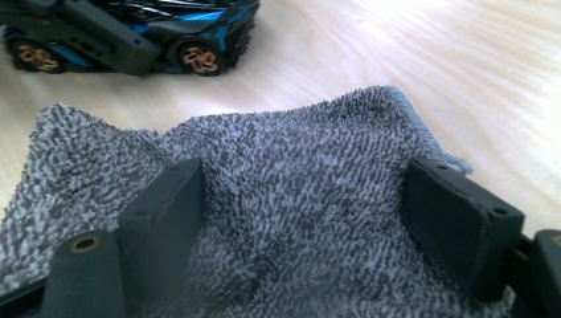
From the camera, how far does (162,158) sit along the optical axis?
0.108 m

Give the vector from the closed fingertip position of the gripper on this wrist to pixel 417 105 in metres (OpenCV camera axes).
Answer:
(0.058, -0.032, 0.027)

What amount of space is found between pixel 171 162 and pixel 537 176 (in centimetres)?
14.8

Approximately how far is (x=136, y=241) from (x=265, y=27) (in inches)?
5.81

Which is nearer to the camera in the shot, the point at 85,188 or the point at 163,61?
the point at 85,188

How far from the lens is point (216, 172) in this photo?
0.101 metres

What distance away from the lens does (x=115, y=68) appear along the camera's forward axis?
0.466 ft

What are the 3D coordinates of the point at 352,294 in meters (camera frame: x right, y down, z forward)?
(0.021, 0.040, 0.084)

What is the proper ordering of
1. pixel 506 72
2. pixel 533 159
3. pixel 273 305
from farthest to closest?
pixel 506 72, pixel 533 159, pixel 273 305

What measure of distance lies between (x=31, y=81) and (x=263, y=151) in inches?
5.93

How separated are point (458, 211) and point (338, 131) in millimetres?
49

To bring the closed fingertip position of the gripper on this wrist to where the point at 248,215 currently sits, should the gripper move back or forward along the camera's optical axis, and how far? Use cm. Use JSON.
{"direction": "back", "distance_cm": 1.8}

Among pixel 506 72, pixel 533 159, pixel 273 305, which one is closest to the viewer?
pixel 273 305

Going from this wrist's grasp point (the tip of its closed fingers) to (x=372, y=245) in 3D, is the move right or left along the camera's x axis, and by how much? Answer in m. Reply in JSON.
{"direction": "right", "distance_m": 0.020}

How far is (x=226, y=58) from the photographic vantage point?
0.486 ft

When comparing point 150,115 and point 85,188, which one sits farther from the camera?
point 150,115

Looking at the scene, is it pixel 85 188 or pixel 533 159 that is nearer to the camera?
pixel 85 188

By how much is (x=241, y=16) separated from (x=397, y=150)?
0.311ft

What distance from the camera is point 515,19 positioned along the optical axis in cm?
16.4

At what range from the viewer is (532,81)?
0.467 ft

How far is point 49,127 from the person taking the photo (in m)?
0.104

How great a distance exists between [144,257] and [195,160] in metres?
0.037

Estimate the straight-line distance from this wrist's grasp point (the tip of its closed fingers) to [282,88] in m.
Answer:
0.056

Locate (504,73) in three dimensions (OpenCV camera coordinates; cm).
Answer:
(11.5, -4.3, 14.6)

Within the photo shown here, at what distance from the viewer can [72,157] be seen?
101 millimetres

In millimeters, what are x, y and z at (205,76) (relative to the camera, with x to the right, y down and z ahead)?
(-40, -44, 154)

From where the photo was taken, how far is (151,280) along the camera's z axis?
63 millimetres
